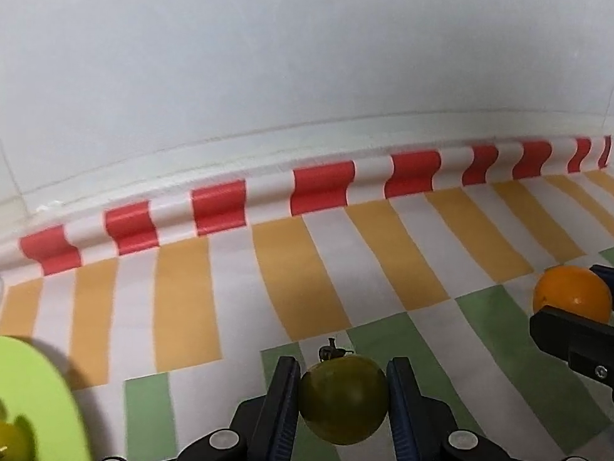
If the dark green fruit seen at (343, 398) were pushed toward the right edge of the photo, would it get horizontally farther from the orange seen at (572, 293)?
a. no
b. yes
a
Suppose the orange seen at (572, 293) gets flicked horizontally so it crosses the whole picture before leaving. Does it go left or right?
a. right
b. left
b
